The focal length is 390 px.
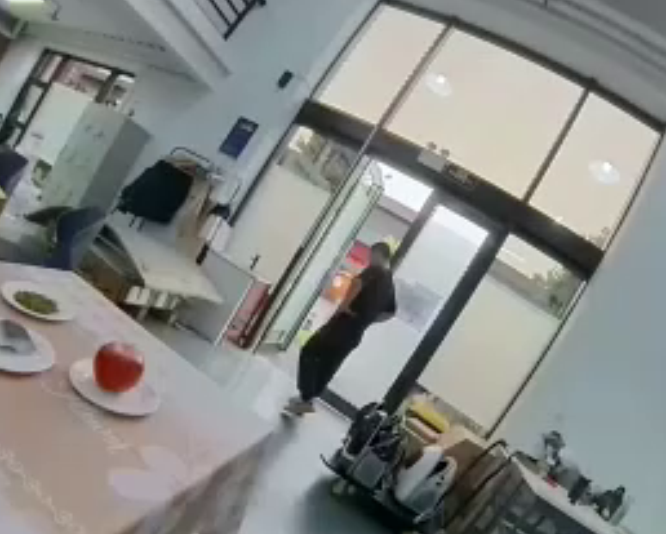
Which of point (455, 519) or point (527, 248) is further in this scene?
point (527, 248)

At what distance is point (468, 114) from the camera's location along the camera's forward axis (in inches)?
157.45

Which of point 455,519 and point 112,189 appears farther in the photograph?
point 112,189

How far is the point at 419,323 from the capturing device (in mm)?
3746

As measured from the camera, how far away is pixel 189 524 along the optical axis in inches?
19.51

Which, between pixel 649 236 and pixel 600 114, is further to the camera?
pixel 600 114

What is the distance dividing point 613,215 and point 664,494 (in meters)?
2.628

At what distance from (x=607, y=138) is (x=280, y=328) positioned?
4036 mm

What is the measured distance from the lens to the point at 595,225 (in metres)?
3.418

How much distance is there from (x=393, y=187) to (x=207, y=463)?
389.8cm

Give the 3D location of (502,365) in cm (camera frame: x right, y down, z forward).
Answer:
(160.5, 88.6, 341.8)

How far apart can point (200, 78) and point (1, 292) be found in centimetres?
445.0

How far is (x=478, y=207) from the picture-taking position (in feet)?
12.196

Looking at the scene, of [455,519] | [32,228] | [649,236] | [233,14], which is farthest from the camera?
[233,14]

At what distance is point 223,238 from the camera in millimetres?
4111

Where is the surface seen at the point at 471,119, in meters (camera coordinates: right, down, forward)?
(1.421, -1.579, 3.980)

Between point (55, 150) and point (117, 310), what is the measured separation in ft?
18.214

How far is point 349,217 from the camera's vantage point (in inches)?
168.56

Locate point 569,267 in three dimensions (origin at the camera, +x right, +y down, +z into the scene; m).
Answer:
(2.247, -0.071, 3.428)

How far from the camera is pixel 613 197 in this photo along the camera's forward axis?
3434mm

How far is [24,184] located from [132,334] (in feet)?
18.408

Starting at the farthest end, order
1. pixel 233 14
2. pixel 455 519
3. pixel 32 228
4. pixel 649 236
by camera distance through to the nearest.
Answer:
pixel 233 14 → pixel 32 228 → pixel 649 236 → pixel 455 519

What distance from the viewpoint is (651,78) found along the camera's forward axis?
324.2cm
